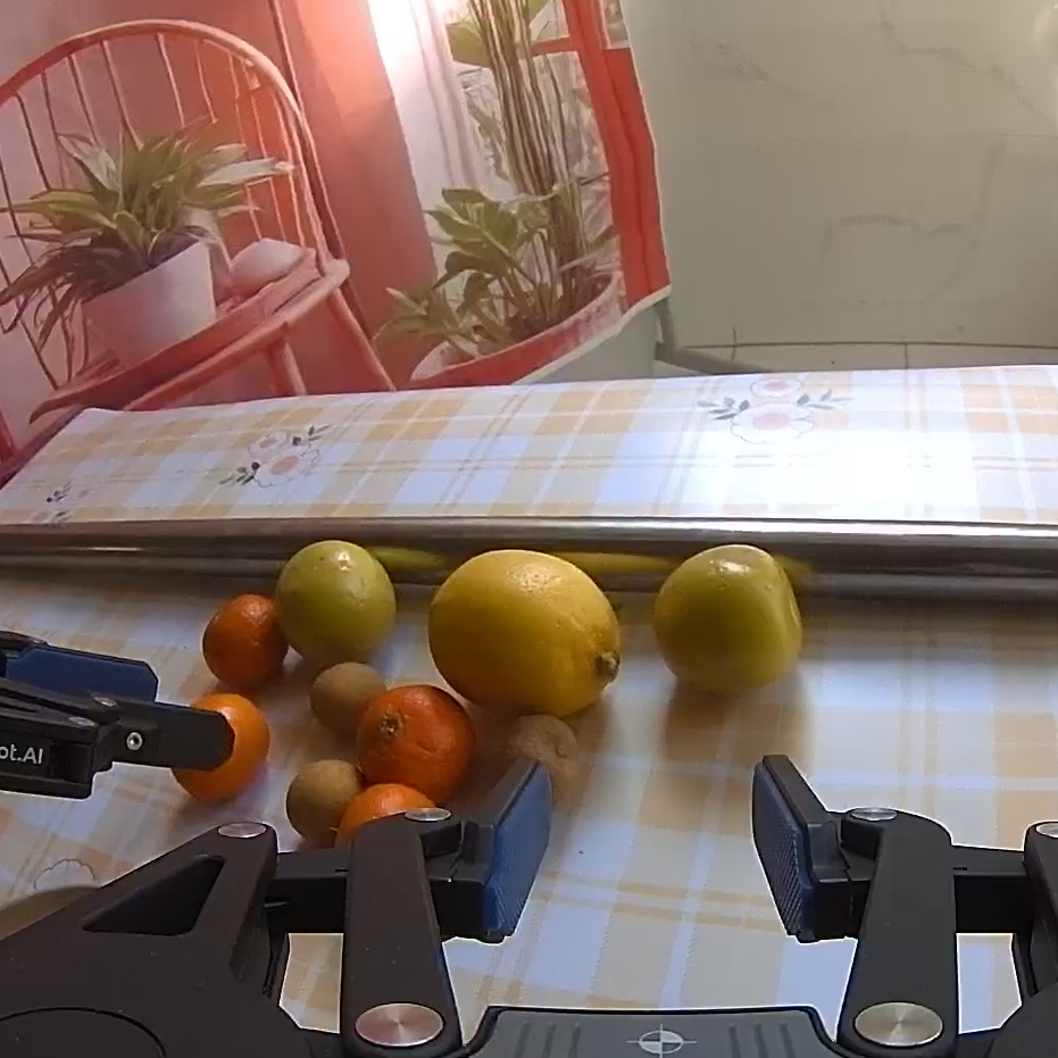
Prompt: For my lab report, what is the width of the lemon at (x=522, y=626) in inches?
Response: 2.4 inches

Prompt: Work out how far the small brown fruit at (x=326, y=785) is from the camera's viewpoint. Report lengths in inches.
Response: 9.6 inches

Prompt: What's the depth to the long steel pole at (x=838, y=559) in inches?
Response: 11.1 inches

